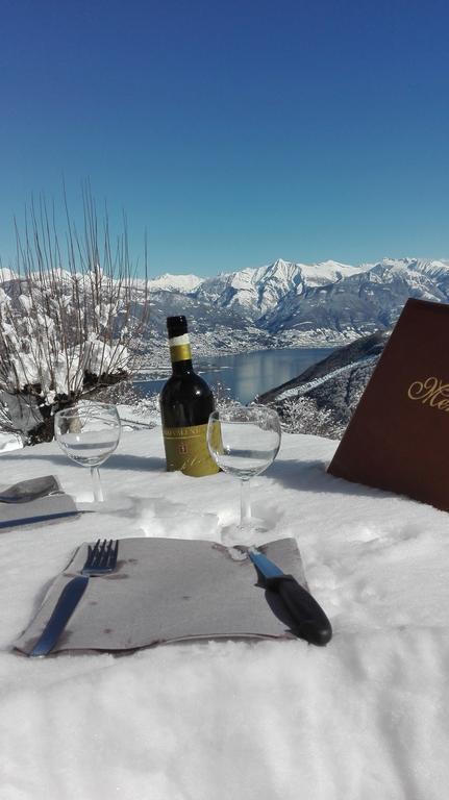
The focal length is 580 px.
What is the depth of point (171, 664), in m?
0.502
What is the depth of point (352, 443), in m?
1.027
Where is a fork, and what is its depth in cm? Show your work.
Pixel: (75, 593)
Edges: (33, 655), (113, 540)
Size in the image = sqrt((113 - 33)**2 + (655 - 540)**2) = 140 px
Physical size ~ 14.6 cm
Depth = focal length * physical size / size in the image = 580 * 14.6 / 140 = 60.5 cm
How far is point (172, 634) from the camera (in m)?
0.531
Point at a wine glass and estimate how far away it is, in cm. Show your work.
Pixel: (244, 454)
Edges: (242, 543), (245, 406)
Size in the image = sqrt((245 - 242)**2 + (543 - 406)**2) = 137 px
Physical size ~ 20.3 cm
Depth = focal length * physical size / size in the image = 580 * 20.3 / 137 = 85.9 cm
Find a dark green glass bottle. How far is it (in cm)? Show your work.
Pixel: (185, 407)
Edges: (177, 318), (194, 476)
Size in the image = sqrt((194 - 177)**2 + (476 - 318)**2) = 159 px
Physical size ~ 30.1 cm
Depth = focal length * physical size / size in the image = 580 * 30.1 / 159 = 109.8 cm
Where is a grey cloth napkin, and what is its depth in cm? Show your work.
Pixel: (170, 597)
Edges: (14, 643), (303, 578)
Size in the image = sqrt((303 - 14)**2 + (643 - 578)**2) = 296 px
Physical size ~ 30.2 cm
Depth = focal length * physical size / size in the image = 580 * 30.2 / 296 = 59.2 cm
